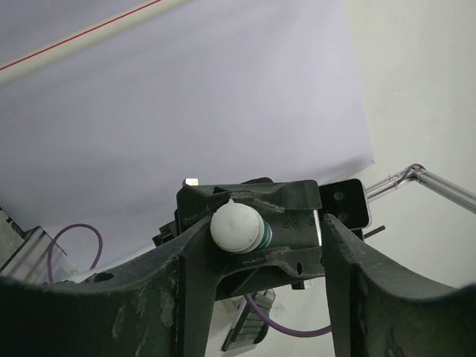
Check: the small white cap lies to the left of the end effector?
a. No b. Yes

b. Yes

